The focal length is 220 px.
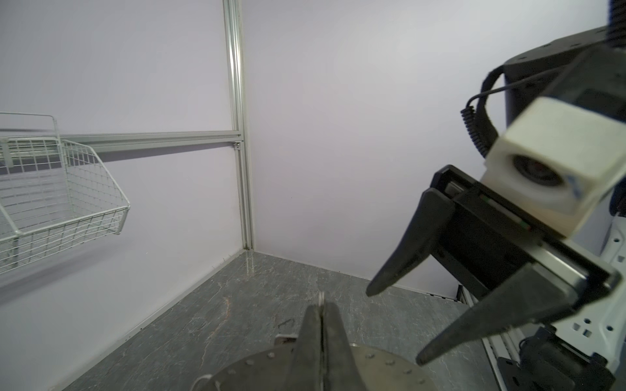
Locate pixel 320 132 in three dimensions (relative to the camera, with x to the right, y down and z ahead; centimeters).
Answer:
(1.1, -17.3, 67.2)

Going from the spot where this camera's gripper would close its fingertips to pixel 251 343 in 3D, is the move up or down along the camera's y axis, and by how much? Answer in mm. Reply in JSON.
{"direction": "down", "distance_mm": 246}

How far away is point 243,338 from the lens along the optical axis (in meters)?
0.470

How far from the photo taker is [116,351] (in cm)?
43.9

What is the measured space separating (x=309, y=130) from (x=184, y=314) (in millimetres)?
565

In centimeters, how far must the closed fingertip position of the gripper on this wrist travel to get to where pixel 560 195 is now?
10.6

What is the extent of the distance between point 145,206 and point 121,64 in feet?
0.913

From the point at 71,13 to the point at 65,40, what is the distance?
0.147 feet

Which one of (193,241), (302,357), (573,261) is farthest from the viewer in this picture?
(193,241)

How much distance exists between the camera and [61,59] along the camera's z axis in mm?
356

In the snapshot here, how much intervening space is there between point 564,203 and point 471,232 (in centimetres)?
6.6

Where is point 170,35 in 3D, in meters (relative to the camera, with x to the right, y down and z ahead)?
(-0.344, -0.344, 0.513)

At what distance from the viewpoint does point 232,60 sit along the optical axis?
2.262ft

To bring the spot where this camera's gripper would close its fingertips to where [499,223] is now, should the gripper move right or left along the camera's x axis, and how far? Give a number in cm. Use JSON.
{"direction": "right", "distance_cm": 11.0}

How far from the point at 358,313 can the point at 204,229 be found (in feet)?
1.635

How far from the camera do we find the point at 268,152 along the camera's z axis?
2.468ft

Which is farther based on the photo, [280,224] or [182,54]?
[280,224]

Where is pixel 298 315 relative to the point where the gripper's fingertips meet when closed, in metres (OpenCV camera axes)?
(-0.044, 0.227, 0.438)

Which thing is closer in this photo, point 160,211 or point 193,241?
point 160,211

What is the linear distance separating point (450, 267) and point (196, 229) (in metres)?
0.665

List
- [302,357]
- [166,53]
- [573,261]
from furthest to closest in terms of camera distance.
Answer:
1. [166,53]
2. [573,261]
3. [302,357]

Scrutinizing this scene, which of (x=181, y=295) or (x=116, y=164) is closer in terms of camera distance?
(x=116, y=164)

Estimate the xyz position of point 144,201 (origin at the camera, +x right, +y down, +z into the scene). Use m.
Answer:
(-0.400, 0.019, 0.509)

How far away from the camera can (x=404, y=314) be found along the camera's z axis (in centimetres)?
53.7

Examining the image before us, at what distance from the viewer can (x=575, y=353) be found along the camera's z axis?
287 millimetres

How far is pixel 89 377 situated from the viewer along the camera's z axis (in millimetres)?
394

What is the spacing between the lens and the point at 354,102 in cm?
61.8
